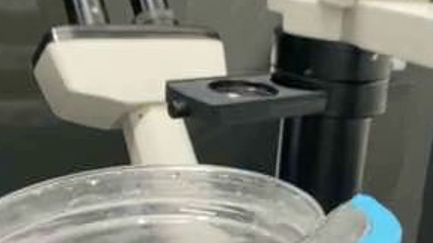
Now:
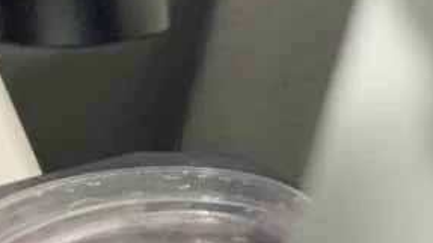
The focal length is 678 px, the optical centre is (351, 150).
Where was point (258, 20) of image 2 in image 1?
hidden
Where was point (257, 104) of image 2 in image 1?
hidden
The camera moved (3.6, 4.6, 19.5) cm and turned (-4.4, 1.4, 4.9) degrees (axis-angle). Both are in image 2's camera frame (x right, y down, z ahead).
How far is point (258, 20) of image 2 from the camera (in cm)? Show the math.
Same point in image 1: hidden, so can't triangulate
Depth ≈ 73.9 cm
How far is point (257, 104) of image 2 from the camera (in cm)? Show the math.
Same point in image 1: hidden, so can't triangulate
Depth ≈ 77.6 cm
